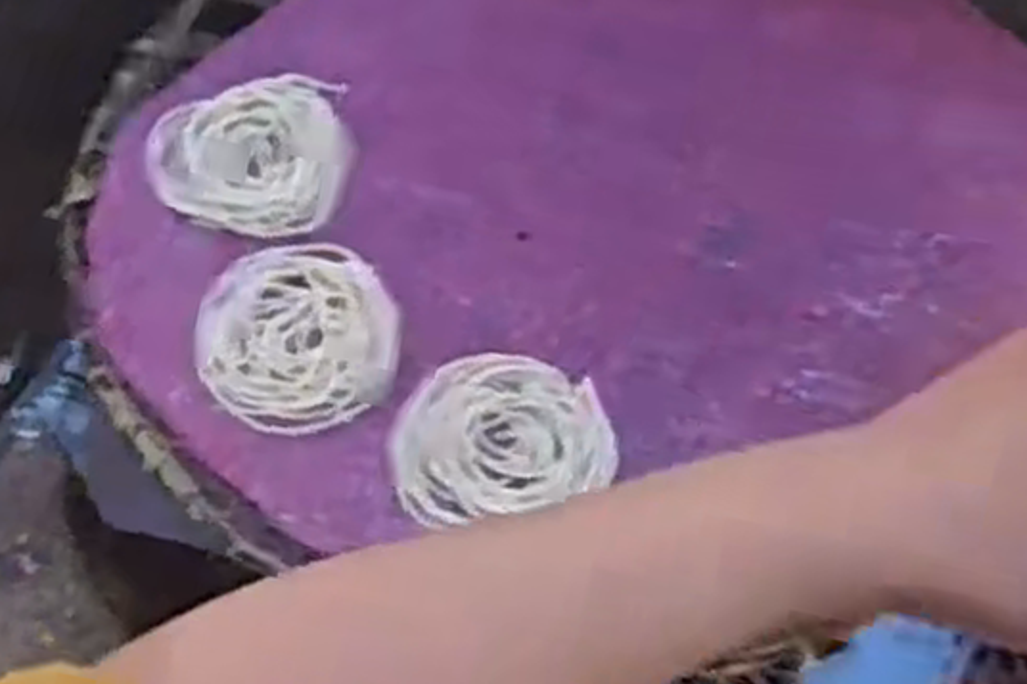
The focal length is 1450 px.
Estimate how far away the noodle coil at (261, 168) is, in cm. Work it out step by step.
Endpoints: (143, 158), (354, 158)
Physical span ~ 8.4 cm
Span in pixels = 354 - 143 = 211 px
Distance from the camera = focal length * physical span / span in pixels = 1450 * 8.4 / 211 = 57.7 cm
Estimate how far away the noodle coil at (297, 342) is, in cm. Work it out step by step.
Endpoints: (192, 341), (399, 341)
Physical span ~ 7.6 cm
Span in pixels = 399 - 192 = 207 px
Distance from the camera = focal length * physical span / span in pixels = 1450 * 7.6 / 207 = 53.2 cm
